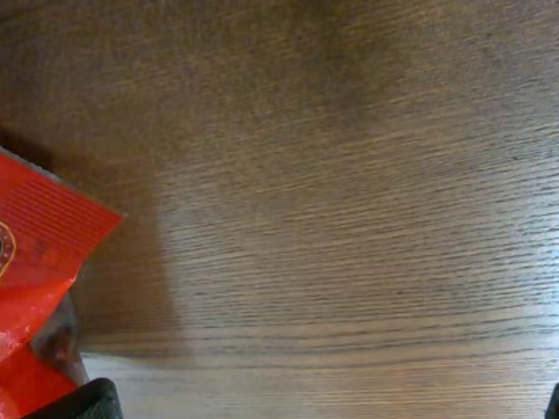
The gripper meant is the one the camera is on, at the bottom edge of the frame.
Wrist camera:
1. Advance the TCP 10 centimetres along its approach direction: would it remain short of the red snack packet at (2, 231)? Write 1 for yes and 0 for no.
0
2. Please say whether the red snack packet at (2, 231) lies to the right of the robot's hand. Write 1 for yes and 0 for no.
0
